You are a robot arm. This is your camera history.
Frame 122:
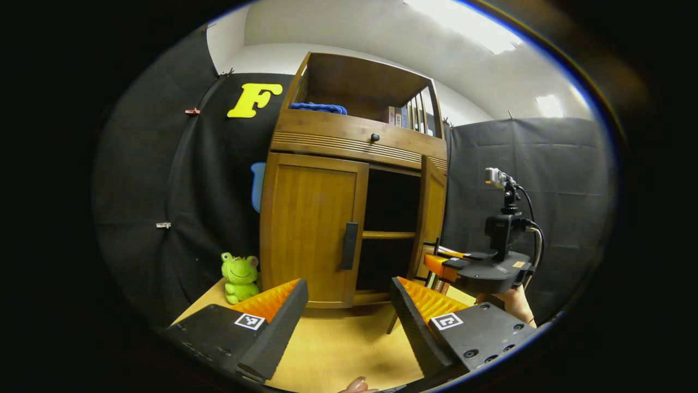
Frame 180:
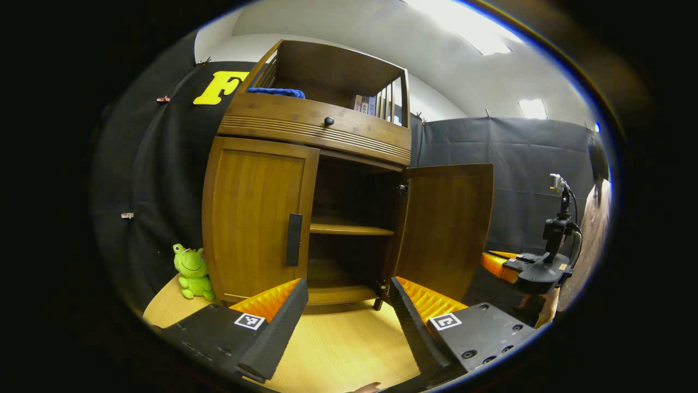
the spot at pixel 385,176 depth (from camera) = 62 centimetres
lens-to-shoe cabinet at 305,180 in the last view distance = 42 centimetres
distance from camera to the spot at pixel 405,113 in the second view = 54 centimetres
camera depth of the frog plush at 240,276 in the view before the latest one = 48 centimetres
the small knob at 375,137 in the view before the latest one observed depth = 46 centimetres
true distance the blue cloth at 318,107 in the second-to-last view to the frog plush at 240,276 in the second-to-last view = 71 centimetres
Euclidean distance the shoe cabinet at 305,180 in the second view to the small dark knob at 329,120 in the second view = 19 centimetres
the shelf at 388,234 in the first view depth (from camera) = 53 centimetres
